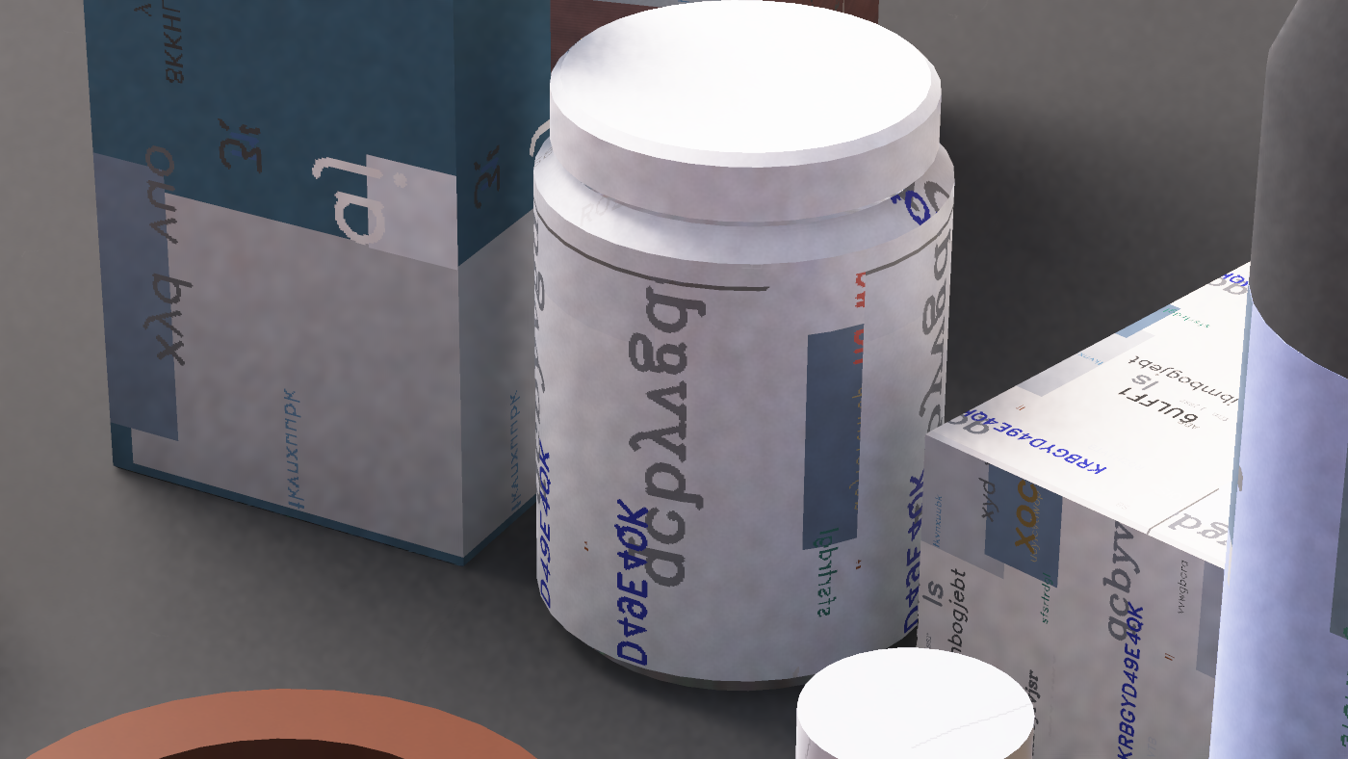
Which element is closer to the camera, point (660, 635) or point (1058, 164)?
point (660, 635)

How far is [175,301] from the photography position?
86.1 cm

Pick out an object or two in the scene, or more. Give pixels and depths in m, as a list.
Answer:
- jar (738, 338): 0.771 m

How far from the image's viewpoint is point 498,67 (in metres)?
0.817

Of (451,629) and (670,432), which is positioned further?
(451,629)

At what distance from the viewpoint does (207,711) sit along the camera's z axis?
0.719 meters

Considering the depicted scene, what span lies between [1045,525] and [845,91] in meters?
0.090

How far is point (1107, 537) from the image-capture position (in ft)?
2.467

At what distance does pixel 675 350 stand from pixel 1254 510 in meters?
0.162

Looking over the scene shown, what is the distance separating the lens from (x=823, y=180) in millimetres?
762

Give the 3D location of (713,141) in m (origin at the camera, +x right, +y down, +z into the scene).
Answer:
(0.007, -0.043, 0.763)

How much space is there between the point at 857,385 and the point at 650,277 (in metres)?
0.045

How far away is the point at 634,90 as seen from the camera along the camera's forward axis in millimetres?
782

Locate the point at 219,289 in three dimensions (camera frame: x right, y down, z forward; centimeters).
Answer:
(-9.3, -1.8, 85.3)

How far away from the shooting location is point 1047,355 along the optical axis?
938mm

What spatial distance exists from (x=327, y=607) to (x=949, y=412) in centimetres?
15.4

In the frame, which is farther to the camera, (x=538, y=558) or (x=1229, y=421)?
(x=538, y=558)

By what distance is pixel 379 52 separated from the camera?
2.650 feet
